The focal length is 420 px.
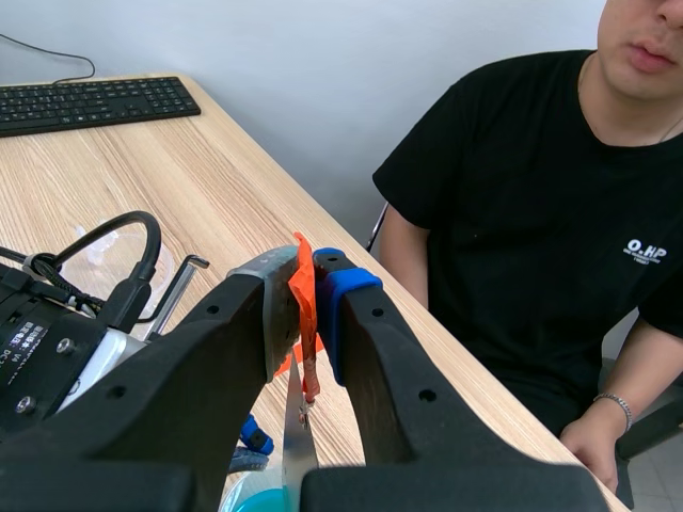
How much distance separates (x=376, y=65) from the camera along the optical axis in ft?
2.652

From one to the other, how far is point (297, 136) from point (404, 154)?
0.322 meters

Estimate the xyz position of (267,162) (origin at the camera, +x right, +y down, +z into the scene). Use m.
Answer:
(-0.135, -0.152, 0.696)

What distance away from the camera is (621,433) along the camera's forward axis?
62.8 centimetres

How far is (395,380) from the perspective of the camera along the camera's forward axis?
6.8cm

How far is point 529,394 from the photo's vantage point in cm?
65.9

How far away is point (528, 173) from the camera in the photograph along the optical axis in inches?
22.58

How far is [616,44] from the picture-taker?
1.379 feet

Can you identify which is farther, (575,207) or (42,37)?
(42,37)

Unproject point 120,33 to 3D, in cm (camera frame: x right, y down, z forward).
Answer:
(-43.3, -41.9, 78.3)

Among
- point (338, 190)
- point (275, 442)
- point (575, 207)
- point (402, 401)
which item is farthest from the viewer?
point (338, 190)

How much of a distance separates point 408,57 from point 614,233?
48.7cm

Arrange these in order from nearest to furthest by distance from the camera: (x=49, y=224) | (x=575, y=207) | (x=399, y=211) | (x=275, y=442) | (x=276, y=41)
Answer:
(x=275, y=442)
(x=49, y=224)
(x=575, y=207)
(x=399, y=211)
(x=276, y=41)

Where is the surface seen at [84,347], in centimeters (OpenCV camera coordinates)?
(-10.6, 3.8, 16.6)

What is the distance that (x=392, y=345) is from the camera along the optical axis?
7.7 centimetres

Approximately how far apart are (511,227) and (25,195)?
0.655 metres

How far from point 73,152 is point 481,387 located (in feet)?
2.113

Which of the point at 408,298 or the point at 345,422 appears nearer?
the point at 345,422

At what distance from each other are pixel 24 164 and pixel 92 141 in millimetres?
99

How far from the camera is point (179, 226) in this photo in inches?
21.70

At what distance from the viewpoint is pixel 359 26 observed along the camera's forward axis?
0.761 meters

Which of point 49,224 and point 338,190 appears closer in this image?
point 49,224

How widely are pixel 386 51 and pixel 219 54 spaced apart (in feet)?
1.063
